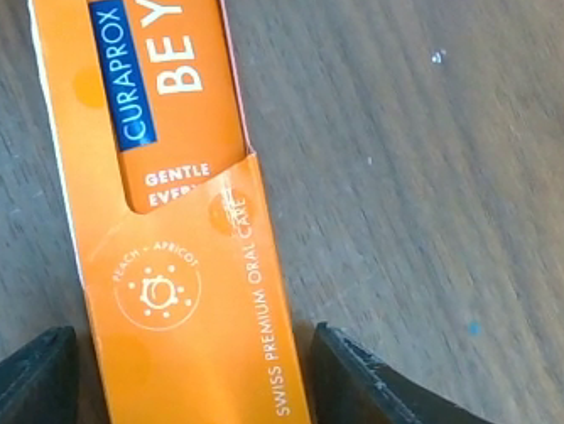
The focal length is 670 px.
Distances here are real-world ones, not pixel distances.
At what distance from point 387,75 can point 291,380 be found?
0.08 metres

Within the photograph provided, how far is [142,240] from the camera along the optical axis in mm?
121

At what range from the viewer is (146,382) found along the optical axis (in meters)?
0.12

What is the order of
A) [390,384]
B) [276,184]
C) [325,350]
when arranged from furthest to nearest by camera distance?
[276,184] → [325,350] → [390,384]

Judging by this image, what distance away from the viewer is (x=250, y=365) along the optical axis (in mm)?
119

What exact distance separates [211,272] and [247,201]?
15 mm

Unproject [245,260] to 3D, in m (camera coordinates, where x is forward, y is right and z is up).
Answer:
(0.123, -0.007, -0.009)

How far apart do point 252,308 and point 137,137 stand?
0.130 ft

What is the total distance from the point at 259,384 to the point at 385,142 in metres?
0.07

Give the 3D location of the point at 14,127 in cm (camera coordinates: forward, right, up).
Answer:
(15.1, -6.2, 2.0)

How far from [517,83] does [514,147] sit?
0.62 inches

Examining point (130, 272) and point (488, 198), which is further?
point (488, 198)

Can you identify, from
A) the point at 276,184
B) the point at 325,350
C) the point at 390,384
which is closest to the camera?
the point at 390,384

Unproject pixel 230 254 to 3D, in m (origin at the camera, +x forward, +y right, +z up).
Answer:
(0.123, -0.010, -0.008)

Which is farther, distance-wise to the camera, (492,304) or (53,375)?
(492,304)

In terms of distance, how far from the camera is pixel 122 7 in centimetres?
13.4

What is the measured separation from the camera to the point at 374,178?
0.16 metres

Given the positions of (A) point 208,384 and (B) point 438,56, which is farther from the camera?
(B) point 438,56

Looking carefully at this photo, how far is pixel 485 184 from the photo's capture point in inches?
6.54

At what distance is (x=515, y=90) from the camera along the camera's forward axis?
17.0cm

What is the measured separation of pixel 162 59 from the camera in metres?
0.13

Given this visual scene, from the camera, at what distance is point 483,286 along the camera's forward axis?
16.3 cm
